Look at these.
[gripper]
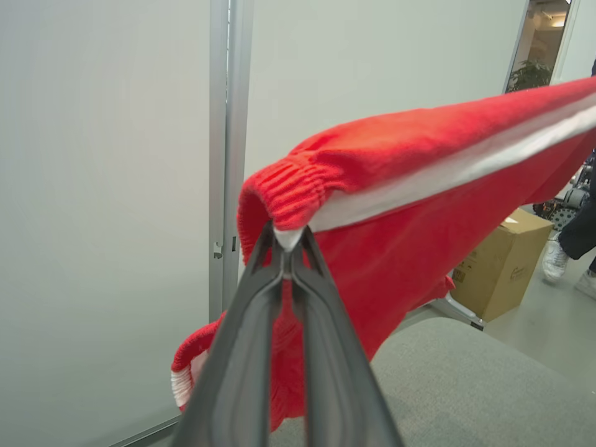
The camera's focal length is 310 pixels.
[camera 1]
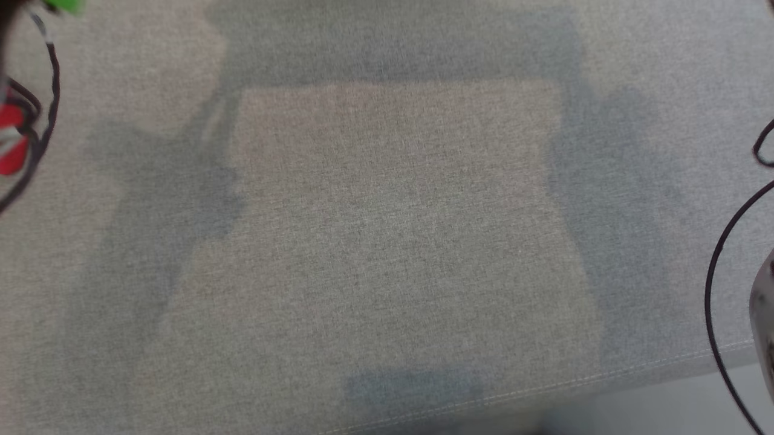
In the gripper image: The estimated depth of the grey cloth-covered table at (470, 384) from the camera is 0.509 m.
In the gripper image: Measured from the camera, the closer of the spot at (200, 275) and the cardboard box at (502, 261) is the spot at (200, 275).
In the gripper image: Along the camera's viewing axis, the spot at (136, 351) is 0.535 m out.
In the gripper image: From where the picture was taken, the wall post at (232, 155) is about 0.527 m away.
